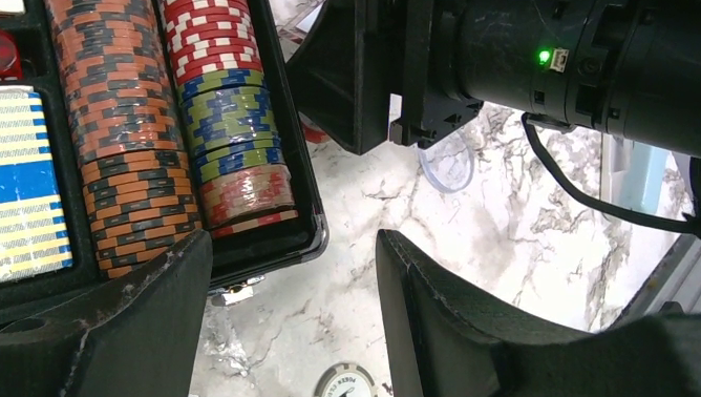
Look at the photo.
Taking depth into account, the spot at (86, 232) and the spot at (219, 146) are 5.9cm apart.
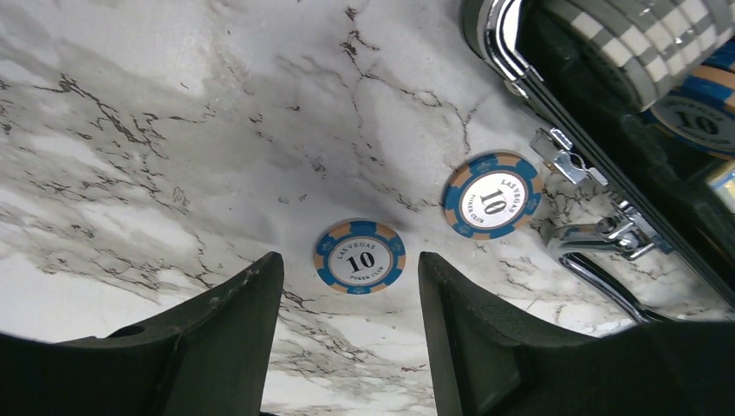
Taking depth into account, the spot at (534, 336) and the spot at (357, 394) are 18.9cm apart.
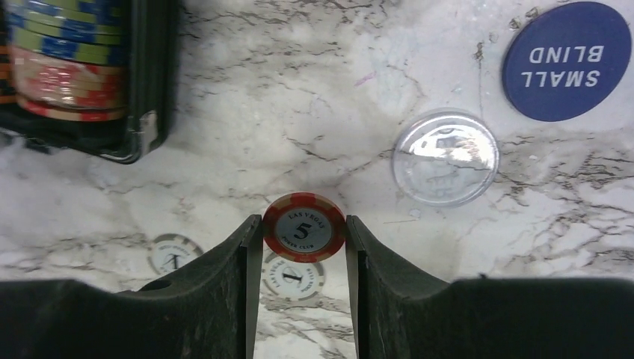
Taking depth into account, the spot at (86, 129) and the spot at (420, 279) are 14.4cm apart.
